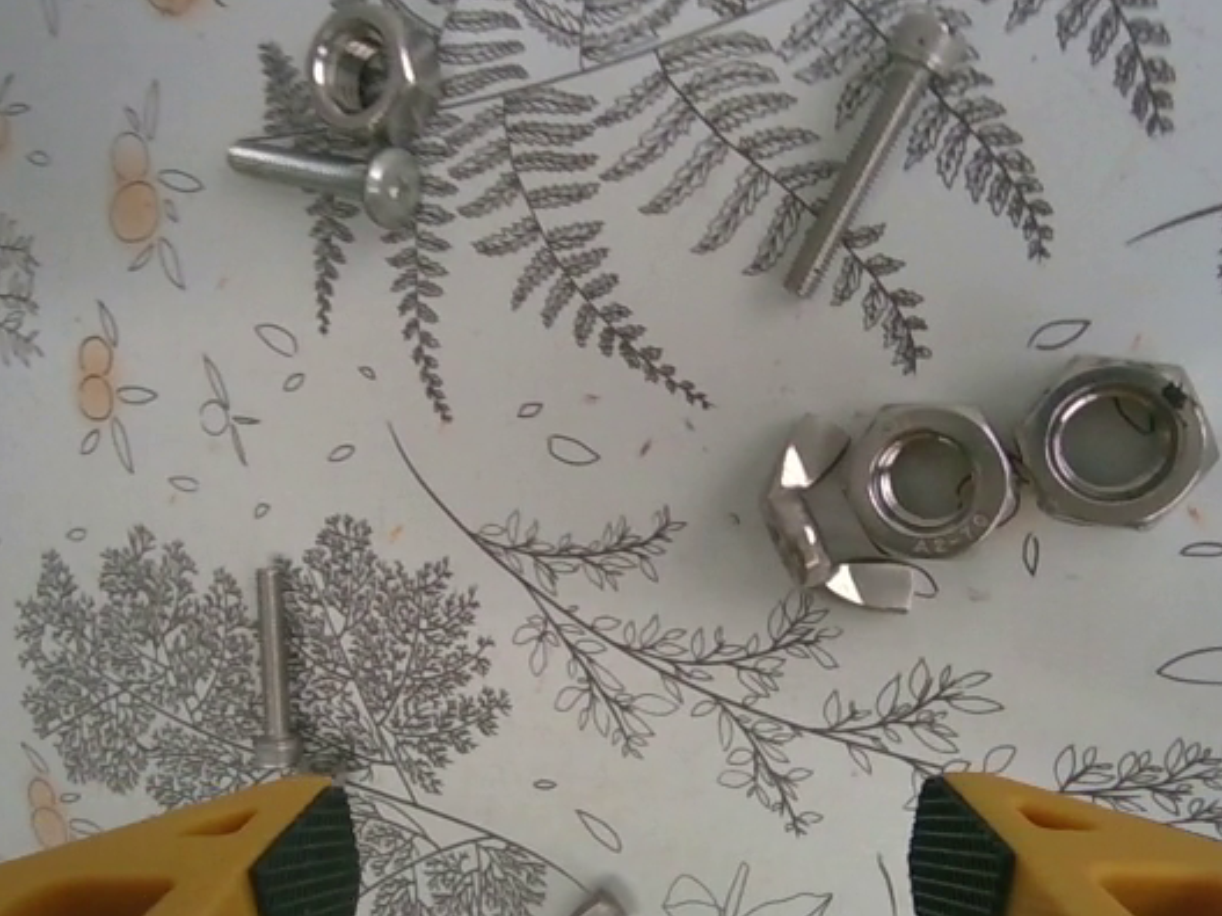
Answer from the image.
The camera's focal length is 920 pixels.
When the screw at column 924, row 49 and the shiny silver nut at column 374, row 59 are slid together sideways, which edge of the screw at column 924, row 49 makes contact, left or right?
Left.
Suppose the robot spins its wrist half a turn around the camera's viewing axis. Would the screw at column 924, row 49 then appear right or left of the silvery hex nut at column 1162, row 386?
Right.
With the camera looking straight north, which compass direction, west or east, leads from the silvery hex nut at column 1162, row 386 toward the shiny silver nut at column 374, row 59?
West.
